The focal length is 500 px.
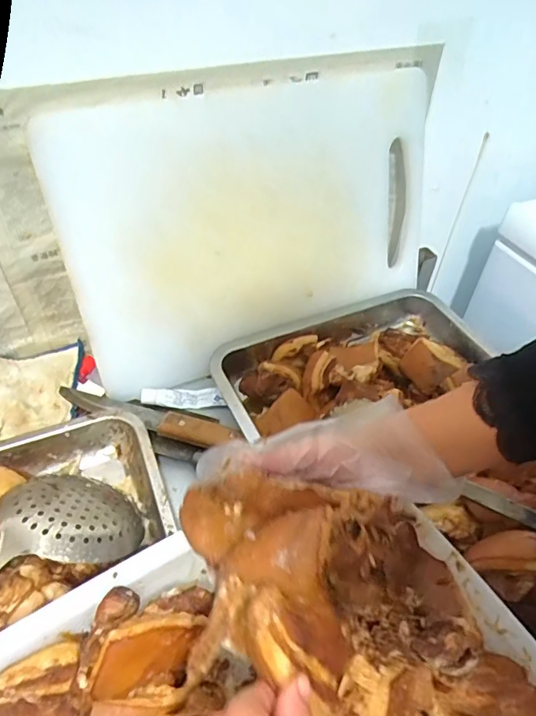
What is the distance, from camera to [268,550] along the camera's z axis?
286 mm

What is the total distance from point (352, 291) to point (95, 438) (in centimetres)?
38.5

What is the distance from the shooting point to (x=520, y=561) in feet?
1.300

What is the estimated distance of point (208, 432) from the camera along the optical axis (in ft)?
1.851

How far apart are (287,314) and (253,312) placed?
0.049 m

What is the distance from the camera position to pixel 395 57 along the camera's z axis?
0.573 metres

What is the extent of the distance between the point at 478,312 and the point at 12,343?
28.42 inches

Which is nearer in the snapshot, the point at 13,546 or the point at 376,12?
the point at 13,546

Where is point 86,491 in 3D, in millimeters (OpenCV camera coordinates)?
(-172, 127, 473)

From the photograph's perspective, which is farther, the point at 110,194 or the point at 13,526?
the point at 110,194

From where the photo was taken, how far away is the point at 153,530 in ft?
1.607

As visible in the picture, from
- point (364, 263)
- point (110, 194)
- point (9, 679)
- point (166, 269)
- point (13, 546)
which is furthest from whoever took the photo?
point (364, 263)

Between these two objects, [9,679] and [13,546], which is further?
[13,546]

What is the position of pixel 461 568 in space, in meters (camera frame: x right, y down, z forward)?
(0.135, 0.147, 0.348)

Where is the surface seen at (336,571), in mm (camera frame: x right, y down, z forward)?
(38, 118, 275)

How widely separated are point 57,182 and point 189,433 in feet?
0.964

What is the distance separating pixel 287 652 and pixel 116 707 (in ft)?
0.431

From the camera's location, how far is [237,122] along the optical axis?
555 mm

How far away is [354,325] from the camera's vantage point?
0.701 metres

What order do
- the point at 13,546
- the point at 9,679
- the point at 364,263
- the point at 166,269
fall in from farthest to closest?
the point at 364,263, the point at 166,269, the point at 13,546, the point at 9,679

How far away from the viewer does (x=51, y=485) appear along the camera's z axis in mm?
465

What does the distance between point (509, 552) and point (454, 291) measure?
2.293 ft

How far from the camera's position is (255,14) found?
0.776 metres
